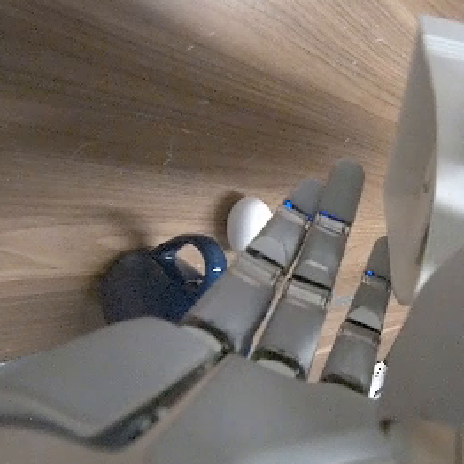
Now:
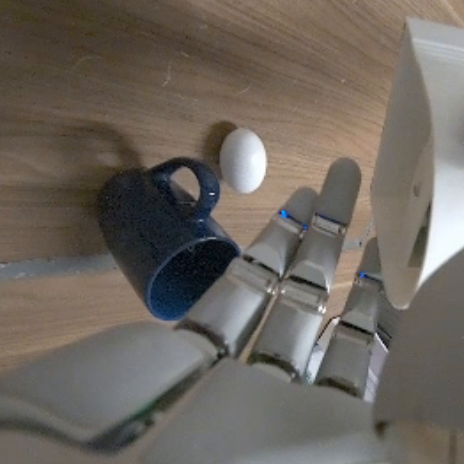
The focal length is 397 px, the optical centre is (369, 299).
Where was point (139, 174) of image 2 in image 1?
[143, 253]
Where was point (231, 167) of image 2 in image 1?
[237, 235]
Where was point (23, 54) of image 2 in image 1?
[19, 148]
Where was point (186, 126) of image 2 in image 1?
[191, 201]
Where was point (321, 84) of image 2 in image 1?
[325, 144]
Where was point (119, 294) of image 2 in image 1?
hidden
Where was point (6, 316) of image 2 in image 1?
hidden
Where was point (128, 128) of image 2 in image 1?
[130, 209]
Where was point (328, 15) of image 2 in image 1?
[329, 78]
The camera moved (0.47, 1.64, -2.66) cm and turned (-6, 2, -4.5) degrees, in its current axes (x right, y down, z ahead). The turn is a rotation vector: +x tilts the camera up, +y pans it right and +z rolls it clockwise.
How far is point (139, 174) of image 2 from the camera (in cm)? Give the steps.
Match in image 1: (143, 253)
Lens distortion: small, but non-square pixels can throw off triangulation
Depth by eye ≈ 33.2 cm
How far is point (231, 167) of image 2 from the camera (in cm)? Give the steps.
Match in image 1: (237, 235)
Lens distortion: small, but non-square pixels can throw off triangulation
Depth by eye ≈ 38.1 cm
